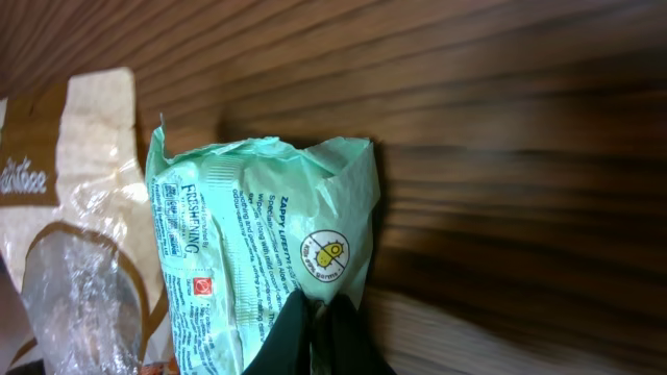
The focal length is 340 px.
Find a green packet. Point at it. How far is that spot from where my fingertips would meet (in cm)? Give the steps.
Where the fingertips would meet: at (329, 309), depth ≈ 9.5 cm
Green packet: at (263, 203), depth ≈ 8.8 cm
Ahead = object depth − fingertip depth = 8.8 − 9.5 = -0.7 cm
Right of the fingertips ≈ -1.7 cm
Down from the fingertips ≈ -3.0 cm
Total distance = √(ahead² + right² + down²) = √((-0.7)² + (-1.7)² + (-3.0)²) = 3.5 cm
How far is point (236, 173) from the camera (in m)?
0.090
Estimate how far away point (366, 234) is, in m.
0.091
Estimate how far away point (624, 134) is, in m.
0.065
